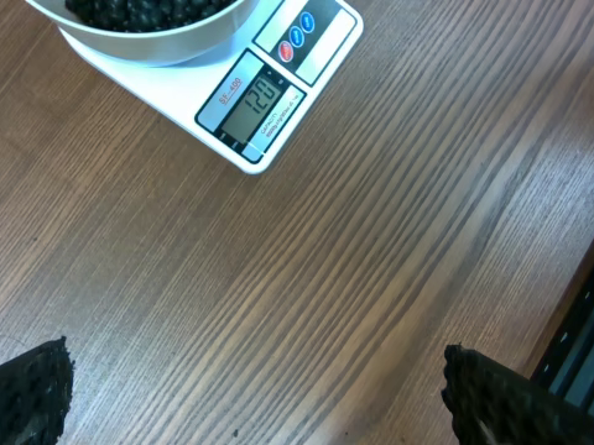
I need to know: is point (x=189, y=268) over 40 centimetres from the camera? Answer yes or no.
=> no
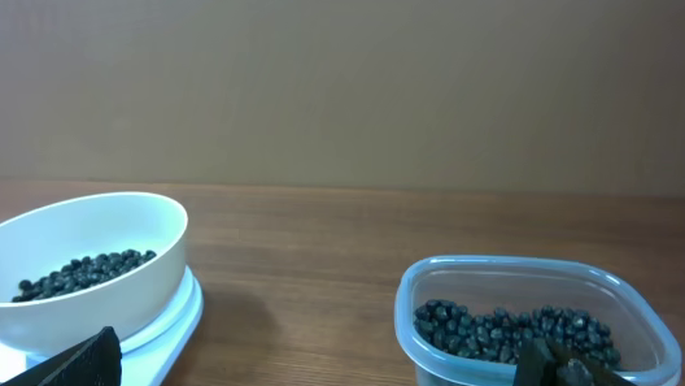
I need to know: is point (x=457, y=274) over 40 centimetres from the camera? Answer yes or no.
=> no
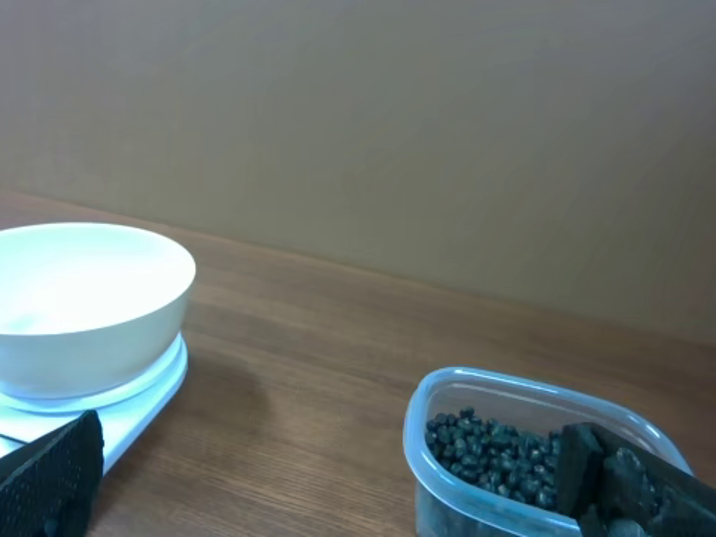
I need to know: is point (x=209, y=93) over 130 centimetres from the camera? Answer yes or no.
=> no
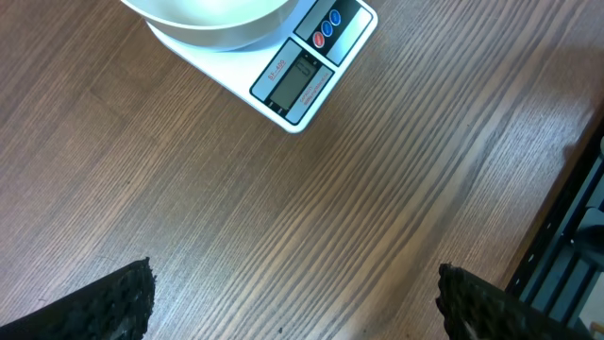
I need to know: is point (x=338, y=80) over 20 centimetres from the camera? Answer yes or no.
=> yes
